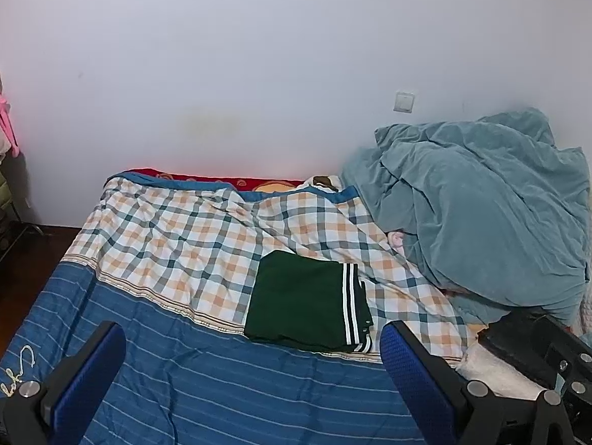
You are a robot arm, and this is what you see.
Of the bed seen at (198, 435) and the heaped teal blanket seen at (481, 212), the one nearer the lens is the bed.
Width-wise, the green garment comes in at 31.5 centimetres.
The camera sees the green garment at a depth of 77.0 centimetres.
